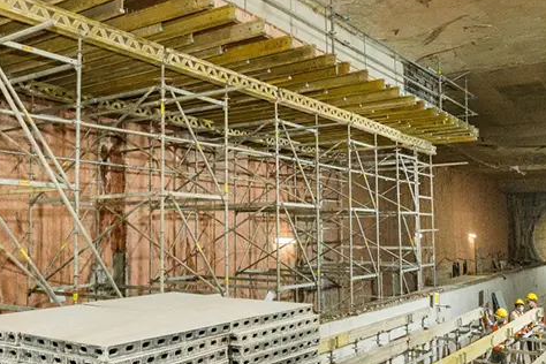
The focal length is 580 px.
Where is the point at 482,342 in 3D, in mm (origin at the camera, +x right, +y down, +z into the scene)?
(2972, 2339, 8869)

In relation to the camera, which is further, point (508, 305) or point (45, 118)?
point (508, 305)

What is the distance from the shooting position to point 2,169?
9.52 meters

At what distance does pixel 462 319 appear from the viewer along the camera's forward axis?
11.8 meters

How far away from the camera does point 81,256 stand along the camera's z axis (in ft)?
35.2

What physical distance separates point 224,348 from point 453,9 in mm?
11584

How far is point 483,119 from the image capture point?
2370cm

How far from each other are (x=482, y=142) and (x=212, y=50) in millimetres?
19328

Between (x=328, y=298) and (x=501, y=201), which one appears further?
(x=501, y=201)

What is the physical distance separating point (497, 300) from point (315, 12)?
11.2 meters

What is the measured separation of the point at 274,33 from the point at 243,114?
3.29 metres

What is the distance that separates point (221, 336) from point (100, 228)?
320 inches

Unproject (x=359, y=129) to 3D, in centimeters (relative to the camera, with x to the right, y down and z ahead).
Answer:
(217, -136, 1554)

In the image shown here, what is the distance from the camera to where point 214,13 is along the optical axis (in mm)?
7586

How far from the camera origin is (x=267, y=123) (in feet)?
46.5

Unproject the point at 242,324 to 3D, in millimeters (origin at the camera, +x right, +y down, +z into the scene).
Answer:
(-274, 1179, 4807)

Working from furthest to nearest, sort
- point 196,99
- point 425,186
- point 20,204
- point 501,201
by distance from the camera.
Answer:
1. point 501,201
2. point 425,186
3. point 196,99
4. point 20,204

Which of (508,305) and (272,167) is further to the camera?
(508,305)

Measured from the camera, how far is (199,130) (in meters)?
14.7

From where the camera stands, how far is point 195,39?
8.76 m

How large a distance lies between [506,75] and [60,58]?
51.5ft

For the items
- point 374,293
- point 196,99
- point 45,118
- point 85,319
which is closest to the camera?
point 85,319

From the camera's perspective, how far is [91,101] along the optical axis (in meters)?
11.1
